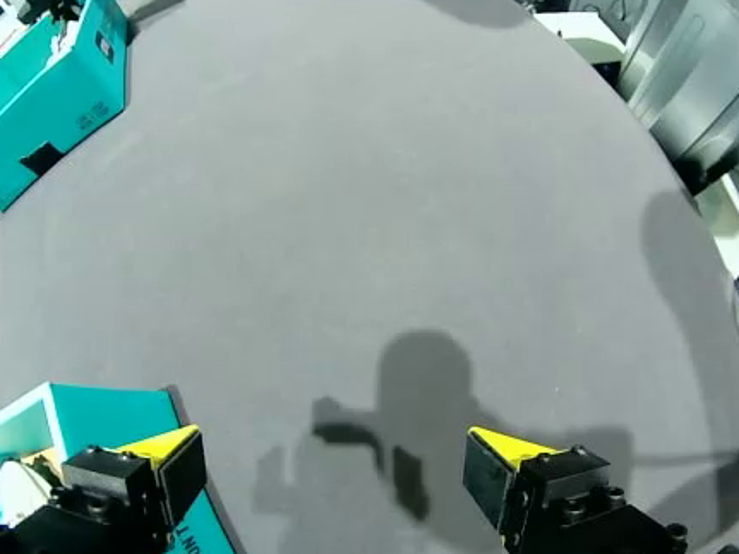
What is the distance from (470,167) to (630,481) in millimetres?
337

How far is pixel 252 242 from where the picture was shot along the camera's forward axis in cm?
31.4

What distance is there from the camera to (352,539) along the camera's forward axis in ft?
0.77

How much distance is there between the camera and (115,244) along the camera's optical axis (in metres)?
0.33

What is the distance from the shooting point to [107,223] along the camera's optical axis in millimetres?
334

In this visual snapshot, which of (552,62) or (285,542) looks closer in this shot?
(285,542)

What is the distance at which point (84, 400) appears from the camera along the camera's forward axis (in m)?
0.17

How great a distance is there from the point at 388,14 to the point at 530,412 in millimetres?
508

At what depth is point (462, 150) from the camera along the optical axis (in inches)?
13.12

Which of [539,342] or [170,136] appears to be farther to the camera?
[170,136]

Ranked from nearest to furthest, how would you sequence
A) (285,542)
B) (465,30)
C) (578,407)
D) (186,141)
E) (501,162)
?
(285,542), (578,407), (501,162), (186,141), (465,30)

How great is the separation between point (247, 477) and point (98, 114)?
1.639 feet

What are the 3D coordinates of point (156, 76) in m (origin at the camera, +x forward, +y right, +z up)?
(0.407, -0.305, 0.303)

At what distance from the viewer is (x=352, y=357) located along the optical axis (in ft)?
0.92

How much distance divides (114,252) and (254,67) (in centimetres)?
28.0

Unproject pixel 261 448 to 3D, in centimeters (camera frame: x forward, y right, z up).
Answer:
(26.1, -8.7, -13.8)

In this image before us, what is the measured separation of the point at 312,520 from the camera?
0.24 m

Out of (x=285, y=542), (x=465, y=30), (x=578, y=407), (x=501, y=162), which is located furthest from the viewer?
(x=465, y=30)

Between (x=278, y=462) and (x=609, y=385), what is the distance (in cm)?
29.3

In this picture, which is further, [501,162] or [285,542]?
[501,162]

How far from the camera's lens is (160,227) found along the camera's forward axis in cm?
32.6

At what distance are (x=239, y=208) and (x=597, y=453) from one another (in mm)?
399

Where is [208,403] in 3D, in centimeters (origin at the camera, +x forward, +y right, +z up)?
(27.3, -13.7, -10.6)
